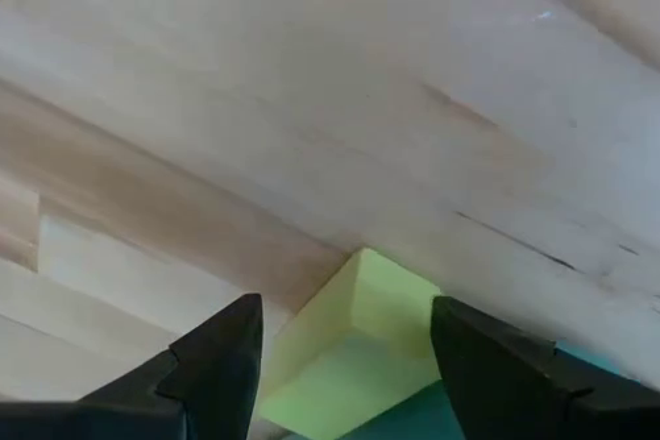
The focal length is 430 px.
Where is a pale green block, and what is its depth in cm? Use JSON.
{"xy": [351, 362], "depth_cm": 11.2}
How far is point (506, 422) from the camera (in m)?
0.07
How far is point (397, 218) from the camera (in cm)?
11.3
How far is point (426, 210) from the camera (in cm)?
11.0
